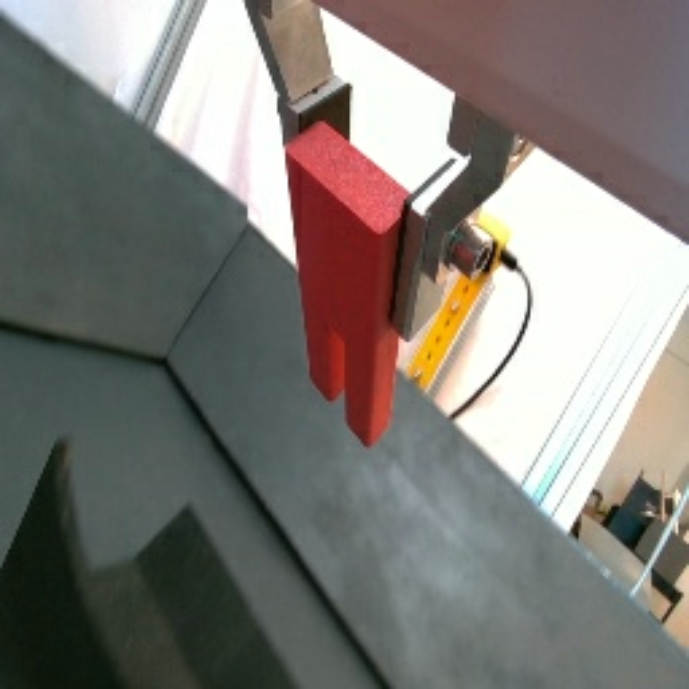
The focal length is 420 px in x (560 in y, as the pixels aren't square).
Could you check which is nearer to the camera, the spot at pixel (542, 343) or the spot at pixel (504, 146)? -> spot at pixel (504, 146)
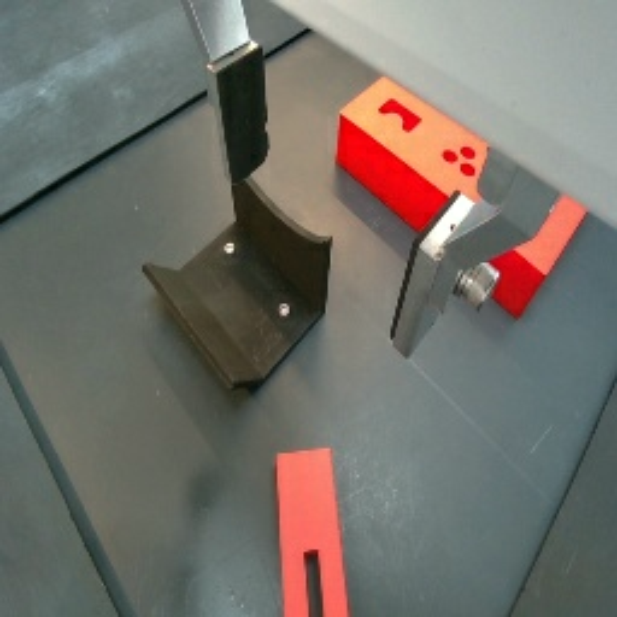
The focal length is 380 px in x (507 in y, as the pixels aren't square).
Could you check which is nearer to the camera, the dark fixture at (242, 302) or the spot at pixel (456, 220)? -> spot at pixel (456, 220)
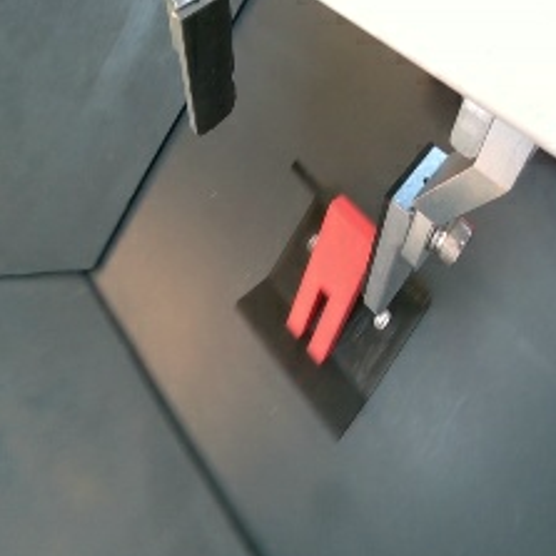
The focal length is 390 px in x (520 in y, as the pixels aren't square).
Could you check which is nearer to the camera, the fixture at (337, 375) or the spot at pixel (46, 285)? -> fixture at (337, 375)
